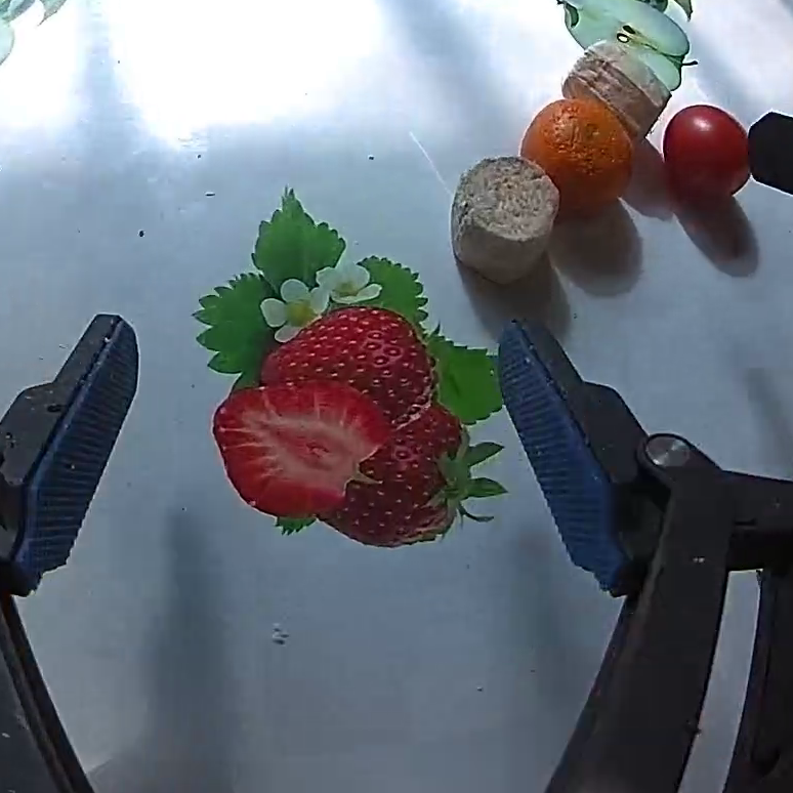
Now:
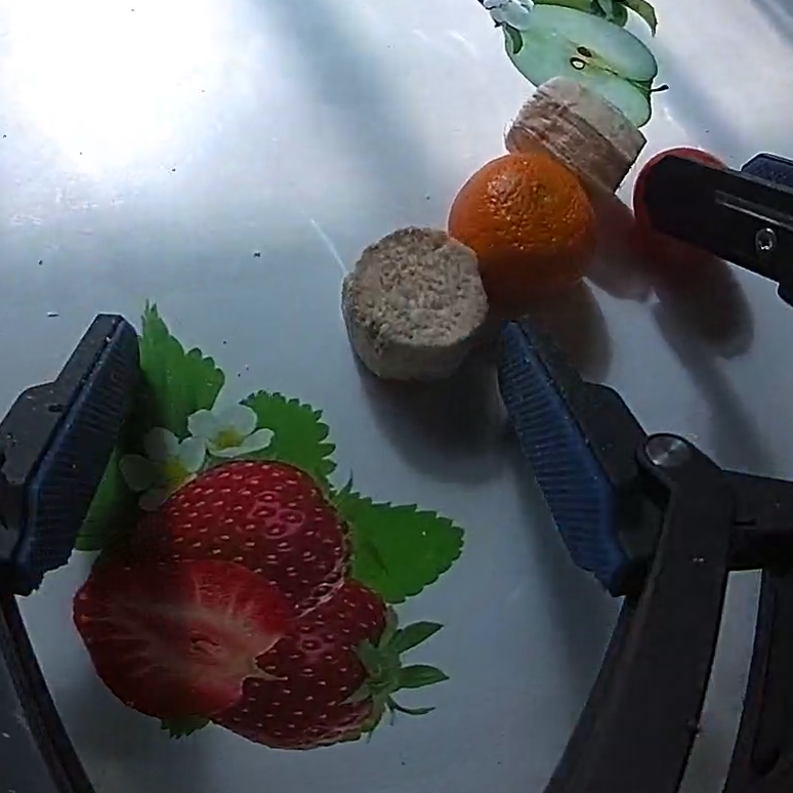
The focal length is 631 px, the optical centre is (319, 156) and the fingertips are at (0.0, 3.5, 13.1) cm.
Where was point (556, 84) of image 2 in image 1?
[602, 46]
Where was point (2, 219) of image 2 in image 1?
[162, 123]
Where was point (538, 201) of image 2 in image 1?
[588, 135]
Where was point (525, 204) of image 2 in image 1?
[577, 136]
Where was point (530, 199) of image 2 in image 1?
[581, 133]
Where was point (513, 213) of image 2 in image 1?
[569, 143]
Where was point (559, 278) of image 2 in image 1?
[602, 195]
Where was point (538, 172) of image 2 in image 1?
[588, 113]
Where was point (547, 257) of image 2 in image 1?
[594, 178]
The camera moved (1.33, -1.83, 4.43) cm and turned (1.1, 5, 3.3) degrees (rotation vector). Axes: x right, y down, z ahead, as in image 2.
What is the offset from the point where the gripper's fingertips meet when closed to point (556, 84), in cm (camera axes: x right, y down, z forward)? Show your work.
Match in image 1: (602, 46)
Lens distortion: too large to triangulate
Depth by eye ≈ 14.8 cm
Right of the camera ≈ 5.9 cm
Down from the camera ≈ -1.8 cm
From the fingertips = (right, down, depth) - fingertips = (5.9, -1.8, 14.8) - (0.0, 3.5, 13.1) = (5.9, -5.3, 1.7) cm
Would closing now pinch that exact spot? no
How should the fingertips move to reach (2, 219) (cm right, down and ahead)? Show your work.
Match in image 1: (162, 123)
Lens distortion: too large to triangulate
Depth by eye ≈ 13.9 cm
Right of the camera ≈ -7.7 cm
Down from the camera ≈ 1.5 cm
From the fingertips = (right, down, depth) - fingertips = (-7.7, 1.5, 13.9) - (0.0, 3.5, 13.1) = (-7.7, -2.0, 0.8) cm
Would closing now pinch that exact spot? no
